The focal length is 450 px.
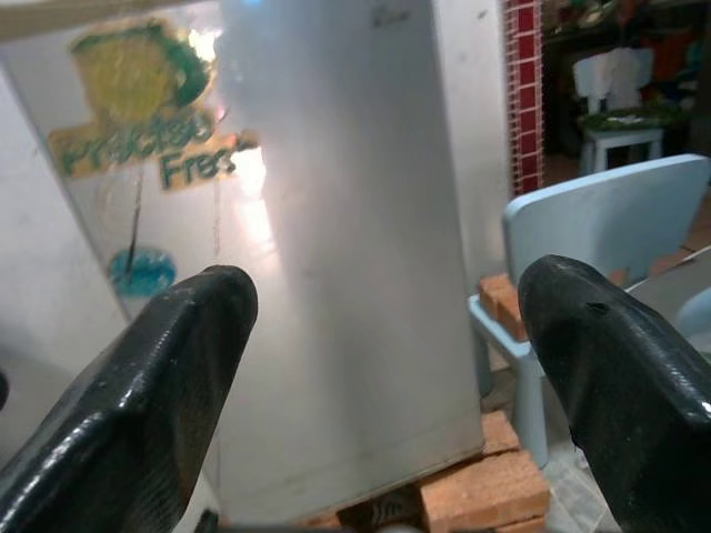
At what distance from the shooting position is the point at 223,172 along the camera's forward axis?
0.51 m

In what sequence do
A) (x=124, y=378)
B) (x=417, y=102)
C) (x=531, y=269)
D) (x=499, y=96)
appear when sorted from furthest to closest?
(x=499, y=96), (x=417, y=102), (x=531, y=269), (x=124, y=378)

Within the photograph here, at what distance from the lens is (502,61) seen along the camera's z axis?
0.96 metres

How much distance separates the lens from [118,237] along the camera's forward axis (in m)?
0.51

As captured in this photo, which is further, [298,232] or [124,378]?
[298,232]

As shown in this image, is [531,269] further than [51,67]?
No

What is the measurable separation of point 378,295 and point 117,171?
1.142 ft

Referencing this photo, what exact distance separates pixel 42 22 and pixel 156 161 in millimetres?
152

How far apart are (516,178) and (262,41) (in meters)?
0.75

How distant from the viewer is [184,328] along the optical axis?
0.07 m

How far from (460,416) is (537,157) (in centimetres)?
61.9

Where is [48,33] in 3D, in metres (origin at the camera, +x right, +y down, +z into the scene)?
(-0.291, -0.218, 0.428)

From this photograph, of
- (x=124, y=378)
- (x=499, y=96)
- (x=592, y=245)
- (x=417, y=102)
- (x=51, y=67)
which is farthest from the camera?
(x=499, y=96)

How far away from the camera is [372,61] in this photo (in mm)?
504

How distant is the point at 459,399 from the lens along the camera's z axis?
763mm

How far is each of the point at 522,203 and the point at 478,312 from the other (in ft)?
1.35

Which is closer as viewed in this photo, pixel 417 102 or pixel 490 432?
pixel 417 102

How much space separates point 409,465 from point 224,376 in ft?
2.58

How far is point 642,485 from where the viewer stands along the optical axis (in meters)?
0.07

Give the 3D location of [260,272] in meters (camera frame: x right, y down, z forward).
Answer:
(-0.120, 0.009, 0.564)

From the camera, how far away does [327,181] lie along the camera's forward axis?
542 mm

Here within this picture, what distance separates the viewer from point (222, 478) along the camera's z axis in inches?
27.65

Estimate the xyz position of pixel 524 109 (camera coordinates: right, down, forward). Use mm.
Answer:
(368, -343, 992)
